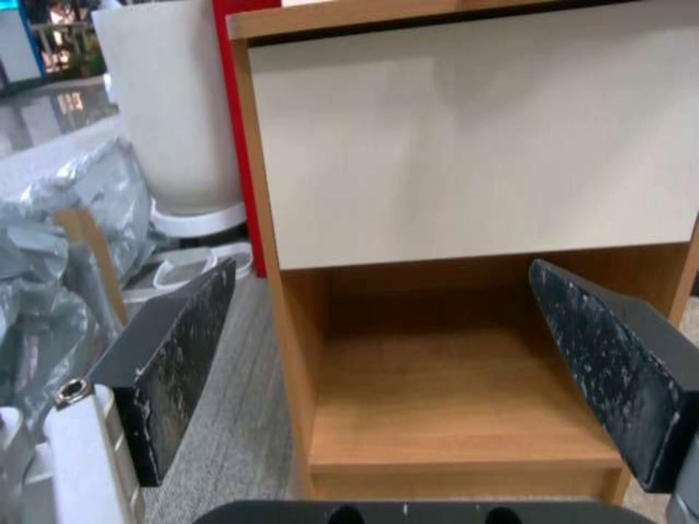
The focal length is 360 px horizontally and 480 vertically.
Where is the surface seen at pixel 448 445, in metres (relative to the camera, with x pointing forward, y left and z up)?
(0.435, -0.122, -0.170)

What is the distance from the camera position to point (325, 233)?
12.55 inches

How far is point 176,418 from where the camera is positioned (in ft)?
0.28

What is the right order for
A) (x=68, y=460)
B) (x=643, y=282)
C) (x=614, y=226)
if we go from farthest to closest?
(x=643, y=282) > (x=614, y=226) > (x=68, y=460)

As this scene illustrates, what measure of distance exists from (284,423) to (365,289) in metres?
0.23

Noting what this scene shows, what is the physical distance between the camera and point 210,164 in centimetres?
92.1

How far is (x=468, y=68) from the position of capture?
26.0 cm

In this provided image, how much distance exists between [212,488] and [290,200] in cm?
37.0

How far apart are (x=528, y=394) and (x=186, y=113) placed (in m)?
0.85

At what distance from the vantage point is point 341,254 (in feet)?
1.07

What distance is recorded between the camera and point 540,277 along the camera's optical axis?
0.12 m

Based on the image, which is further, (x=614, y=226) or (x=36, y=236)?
(x=36, y=236)

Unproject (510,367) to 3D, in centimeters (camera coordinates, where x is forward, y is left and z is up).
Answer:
(51.4, -23.3, -11.6)

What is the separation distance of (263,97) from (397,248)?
147 mm

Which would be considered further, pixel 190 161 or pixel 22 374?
pixel 190 161

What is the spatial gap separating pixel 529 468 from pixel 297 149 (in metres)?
0.38

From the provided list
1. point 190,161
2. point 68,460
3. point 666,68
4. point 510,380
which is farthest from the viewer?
point 190,161

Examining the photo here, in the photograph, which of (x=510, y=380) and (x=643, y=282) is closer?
(x=643, y=282)

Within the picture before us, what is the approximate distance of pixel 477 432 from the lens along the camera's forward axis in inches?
17.43

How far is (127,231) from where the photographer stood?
87.7cm

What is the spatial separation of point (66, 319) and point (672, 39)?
0.76 meters

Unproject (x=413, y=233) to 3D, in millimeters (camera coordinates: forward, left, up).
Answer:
(315, -56, 19)

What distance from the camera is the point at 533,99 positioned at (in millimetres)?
266
